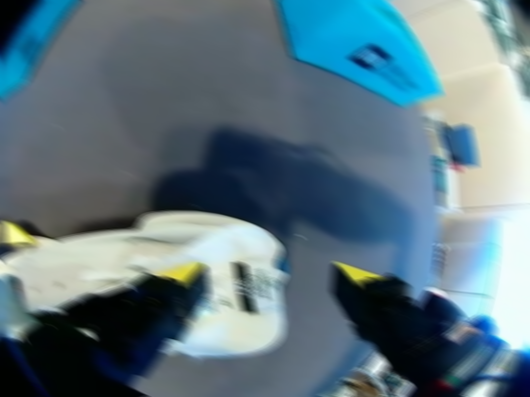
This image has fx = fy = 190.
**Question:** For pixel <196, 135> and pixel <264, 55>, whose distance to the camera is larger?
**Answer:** Pixel <264, 55>

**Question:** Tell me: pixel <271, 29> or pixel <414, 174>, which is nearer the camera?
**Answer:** Pixel <271, 29>

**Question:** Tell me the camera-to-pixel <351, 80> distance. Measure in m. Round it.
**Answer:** Approx. 0.28 metres

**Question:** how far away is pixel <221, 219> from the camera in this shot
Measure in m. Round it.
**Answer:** Approx. 0.16 metres

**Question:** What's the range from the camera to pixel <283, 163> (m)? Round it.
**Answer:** Approx. 0.21 metres

